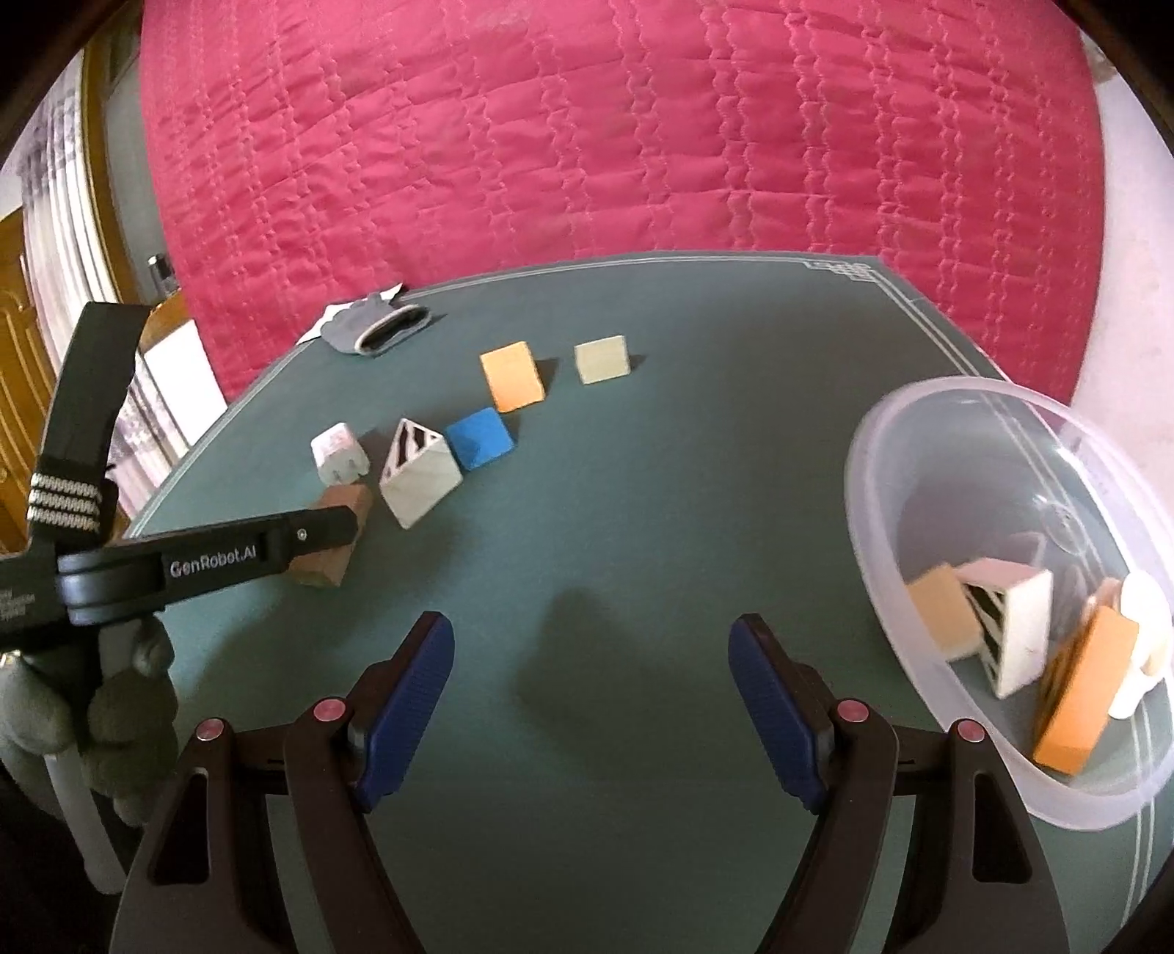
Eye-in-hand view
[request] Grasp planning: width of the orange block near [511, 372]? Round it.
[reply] 3 cm.
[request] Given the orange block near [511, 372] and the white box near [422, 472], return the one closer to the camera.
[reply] The white box.
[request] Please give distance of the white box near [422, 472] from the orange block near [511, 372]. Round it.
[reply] 10 cm.
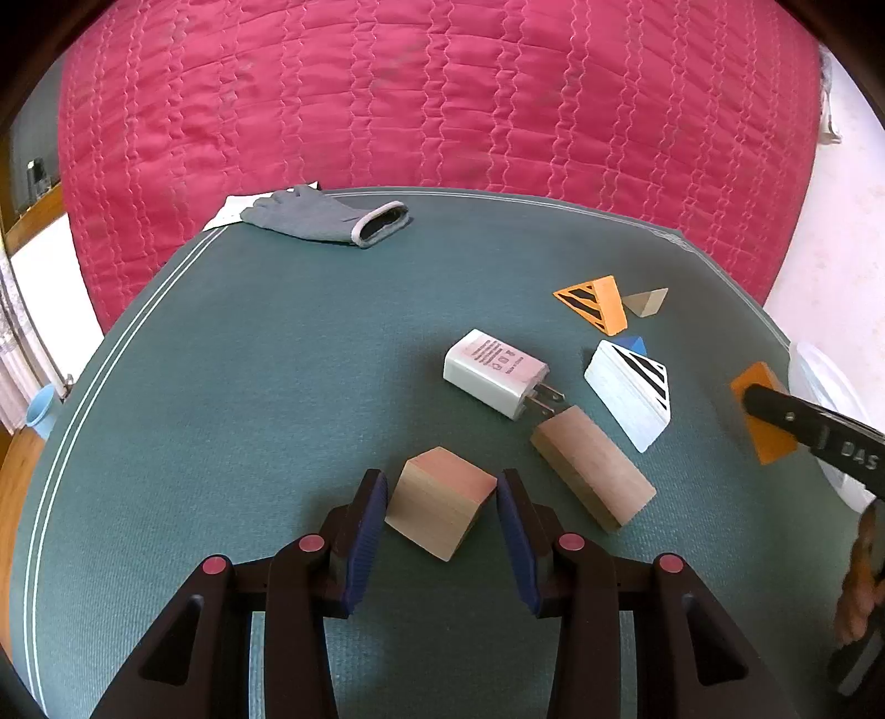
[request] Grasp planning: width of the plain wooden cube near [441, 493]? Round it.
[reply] 3 cm.
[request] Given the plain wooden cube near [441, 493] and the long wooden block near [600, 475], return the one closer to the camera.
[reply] The plain wooden cube.
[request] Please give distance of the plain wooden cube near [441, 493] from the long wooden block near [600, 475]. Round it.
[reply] 7 cm.
